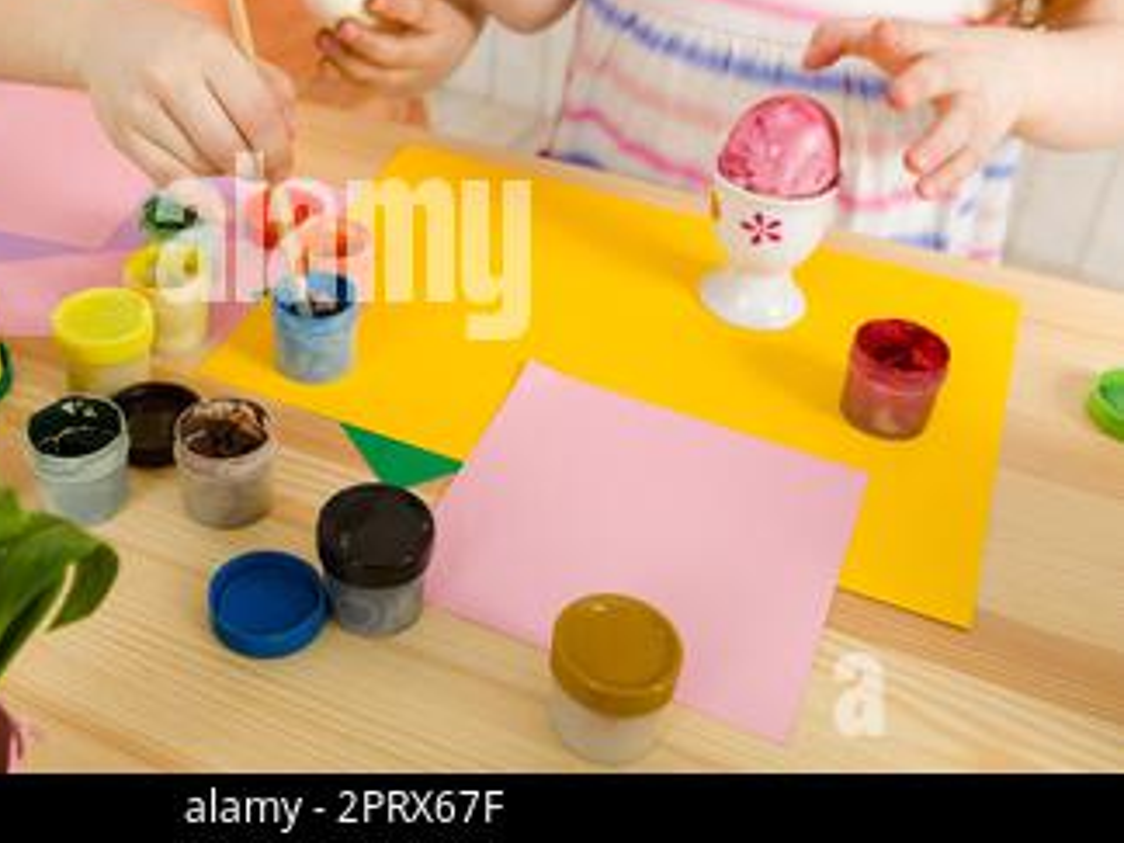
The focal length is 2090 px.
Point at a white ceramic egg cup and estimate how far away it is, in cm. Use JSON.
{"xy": [764, 254], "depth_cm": 75.2}
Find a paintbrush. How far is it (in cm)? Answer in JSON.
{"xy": [251, 53], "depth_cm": 75.3}
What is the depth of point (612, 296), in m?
0.789
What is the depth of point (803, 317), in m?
0.774
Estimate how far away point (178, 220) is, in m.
0.790
